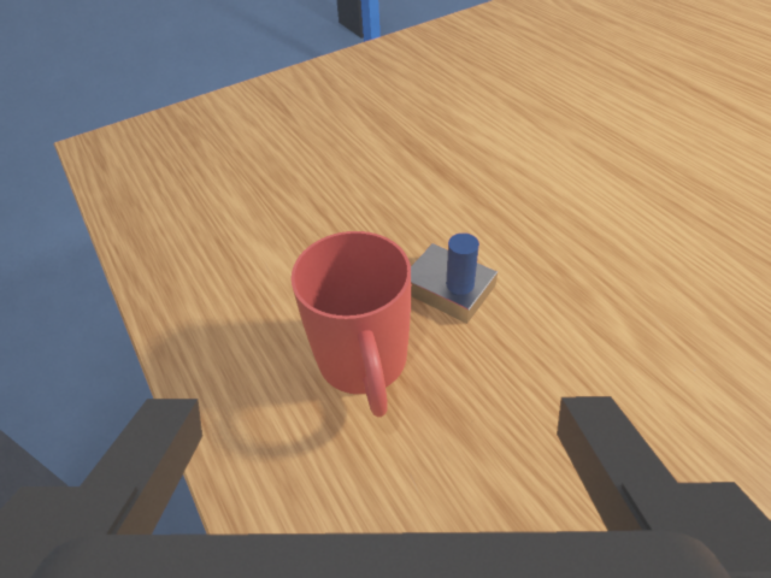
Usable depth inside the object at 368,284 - 89 millimeters
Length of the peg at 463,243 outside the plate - 44 millimeters
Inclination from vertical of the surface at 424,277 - 90 deg
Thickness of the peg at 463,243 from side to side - 22 millimeters
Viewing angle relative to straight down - 41 deg
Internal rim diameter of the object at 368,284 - 70 millimeters
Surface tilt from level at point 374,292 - 87 deg
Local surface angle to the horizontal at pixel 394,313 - 89 deg
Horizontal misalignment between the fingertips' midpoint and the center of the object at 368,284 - 161 millimeters
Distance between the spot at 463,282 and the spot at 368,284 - 72 millimeters
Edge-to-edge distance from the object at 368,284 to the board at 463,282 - 34 millimeters
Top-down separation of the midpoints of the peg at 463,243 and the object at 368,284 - 94 millimeters
